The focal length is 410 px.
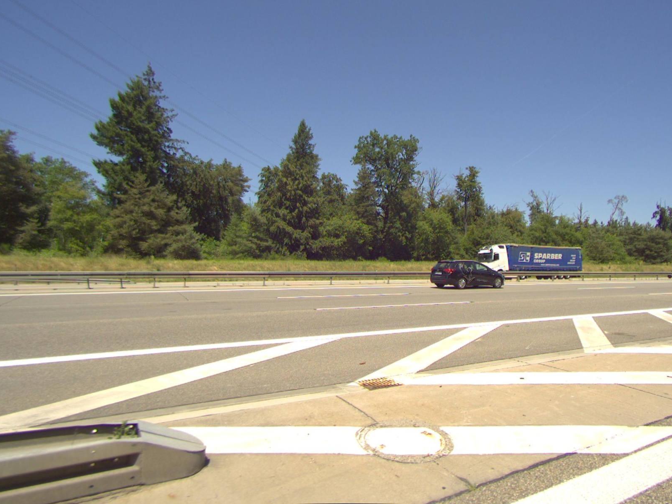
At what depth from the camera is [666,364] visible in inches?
228

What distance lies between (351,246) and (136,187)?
112 ft

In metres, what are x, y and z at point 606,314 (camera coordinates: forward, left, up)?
(11.13, -7.46, -1.65)

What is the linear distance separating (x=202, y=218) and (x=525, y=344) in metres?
72.6

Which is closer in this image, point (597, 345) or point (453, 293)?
point (597, 345)

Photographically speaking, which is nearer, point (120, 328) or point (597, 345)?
point (597, 345)

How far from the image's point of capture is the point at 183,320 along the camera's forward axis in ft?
30.4

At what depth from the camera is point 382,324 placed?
9.10 metres

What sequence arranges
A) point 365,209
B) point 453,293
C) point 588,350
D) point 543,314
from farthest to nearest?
point 365,209 → point 453,293 → point 543,314 → point 588,350

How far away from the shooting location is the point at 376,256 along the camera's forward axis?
237 ft

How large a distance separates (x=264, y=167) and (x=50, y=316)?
64.5 metres

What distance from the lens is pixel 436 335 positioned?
7900mm

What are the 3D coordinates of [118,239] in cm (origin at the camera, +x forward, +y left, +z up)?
(5524, 2846, 153)

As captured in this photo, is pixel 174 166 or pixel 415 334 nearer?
pixel 415 334

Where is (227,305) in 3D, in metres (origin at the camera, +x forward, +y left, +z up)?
(11.80, 3.05, -1.47)

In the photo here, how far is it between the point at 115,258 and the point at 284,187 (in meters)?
29.7

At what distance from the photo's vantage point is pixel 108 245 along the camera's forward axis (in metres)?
55.1

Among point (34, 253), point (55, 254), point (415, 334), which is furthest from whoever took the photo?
point (34, 253)

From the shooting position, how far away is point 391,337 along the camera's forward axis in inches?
308

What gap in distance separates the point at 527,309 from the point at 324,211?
2494 inches

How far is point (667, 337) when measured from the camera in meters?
7.98

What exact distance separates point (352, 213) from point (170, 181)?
30.9 metres

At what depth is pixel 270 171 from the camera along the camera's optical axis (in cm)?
7331
